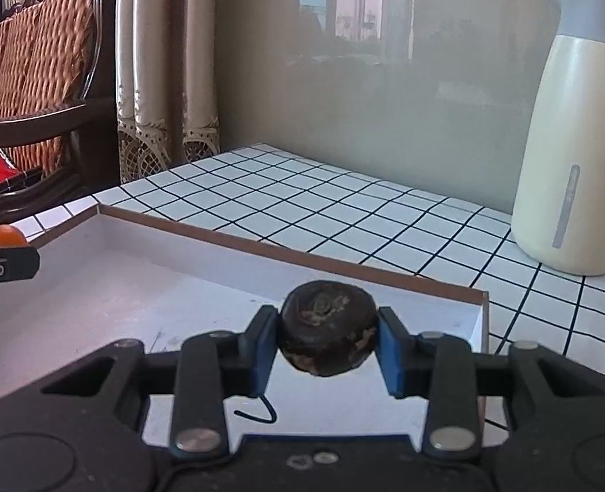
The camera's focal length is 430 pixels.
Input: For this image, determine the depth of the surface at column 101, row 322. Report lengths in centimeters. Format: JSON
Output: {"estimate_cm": 28.9}
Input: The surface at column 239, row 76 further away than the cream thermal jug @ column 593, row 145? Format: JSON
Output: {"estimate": true}
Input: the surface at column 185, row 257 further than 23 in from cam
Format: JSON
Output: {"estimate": false}
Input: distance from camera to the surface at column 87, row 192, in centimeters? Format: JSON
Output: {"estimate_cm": 81.2}
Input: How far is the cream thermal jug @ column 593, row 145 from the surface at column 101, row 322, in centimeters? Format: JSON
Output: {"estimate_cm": 42.0}
